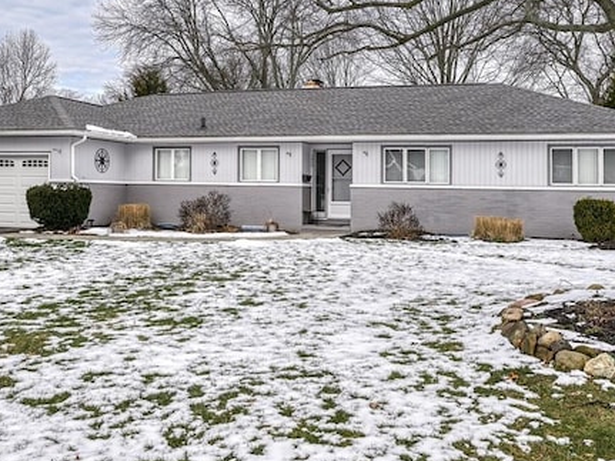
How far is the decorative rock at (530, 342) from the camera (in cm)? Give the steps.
Endpoints: (535, 327), (526, 354)
True size: about 25.6 cm
Size in the image = sqrt((535 - 526)^2 + (354 - 327)^2) = 28 px
Focal length: about 610 px
Distance from the camera = focal length * true size / size in the image = 610 * 25.6 / 28 = 557.7 cm
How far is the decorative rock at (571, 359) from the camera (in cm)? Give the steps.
Endpoints: (554, 357), (585, 363)
True size: about 26.1 cm
Size in the image = sqrt((585 - 554)^2 + (363 - 357)^2) = 32 px
Distance from the camera = focal length * true size / size in the image = 610 * 26.1 / 32 = 497.5 cm
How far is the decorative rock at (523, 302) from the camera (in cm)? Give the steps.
Endpoints: (508, 308), (542, 296)
True size: about 41.4 cm
Size in the image = sqrt((542 - 508)^2 + (308 - 296)^2) = 36 px
Distance from the camera = focal length * true size / size in the image = 610 * 41.4 / 36 = 701.5 cm
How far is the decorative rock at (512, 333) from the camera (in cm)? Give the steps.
Endpoints: (500, 329), (528, 329)
True size: about 26.5 cm
Size in the image = 528 - 500 = 28 px
Distance from the camera = focal length * true size / size in the image = 610 * 26.5 / 28 = 577.3 cm
